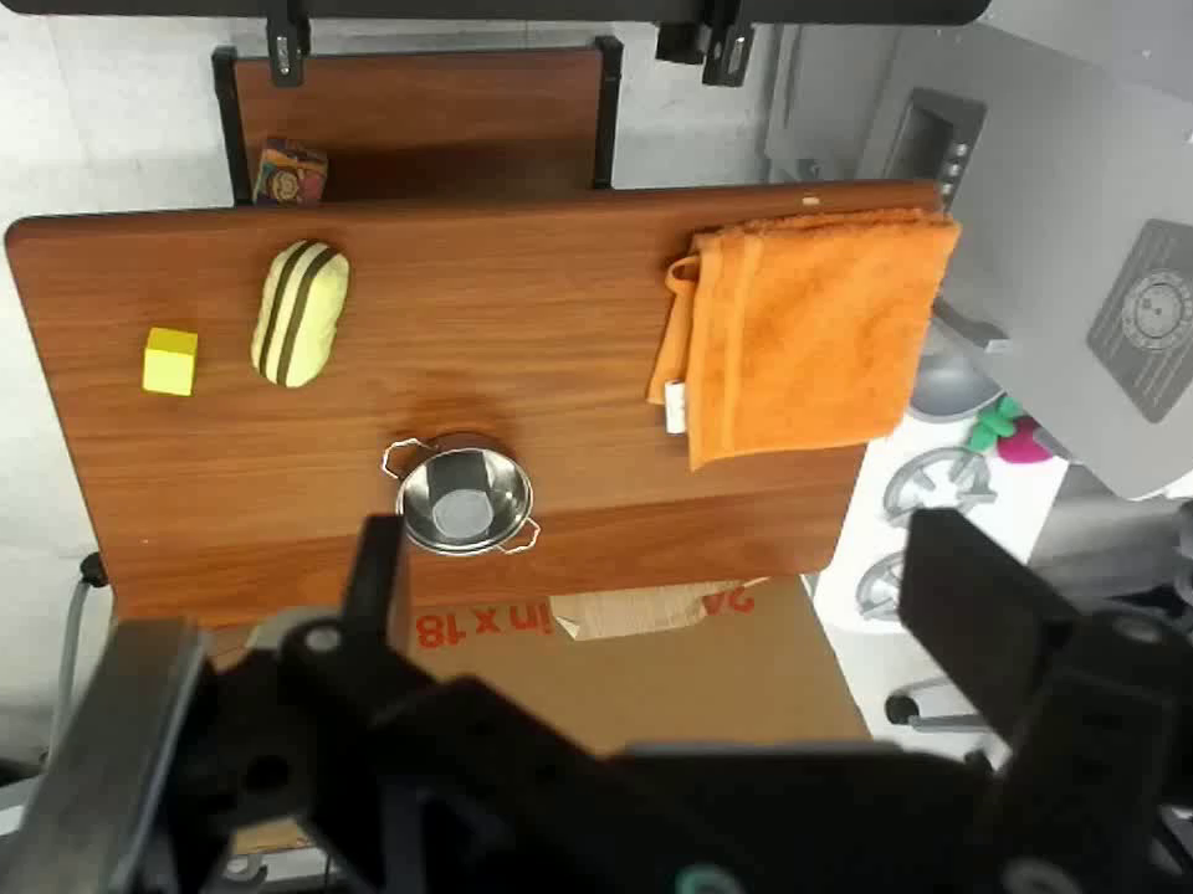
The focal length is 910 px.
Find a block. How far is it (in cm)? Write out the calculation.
Position in the image: (173, 345)
Edge pixels: (166, 392), (172, 329)
Size in pixels = sqrt((172 - 166)**2 + (392 - 329)**2) = 63 px
Real size ~ 4.0 cm
Depth = focal length * real size / size in pixels = 910 * 4.0 / 63 = 57.8 cm
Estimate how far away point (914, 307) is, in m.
0.601
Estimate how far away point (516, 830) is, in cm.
7.8
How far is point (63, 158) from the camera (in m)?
1.205
